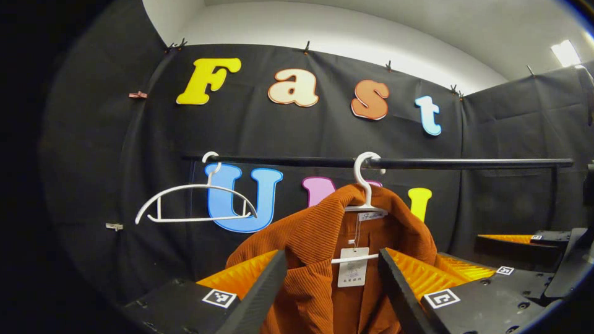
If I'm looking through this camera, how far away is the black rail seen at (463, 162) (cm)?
21.4cm

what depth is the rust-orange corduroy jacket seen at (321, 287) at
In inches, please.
8.4in

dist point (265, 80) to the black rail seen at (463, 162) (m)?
0.886m

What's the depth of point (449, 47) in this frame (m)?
1.338m

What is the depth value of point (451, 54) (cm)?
132.8cm

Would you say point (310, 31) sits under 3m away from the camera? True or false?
True

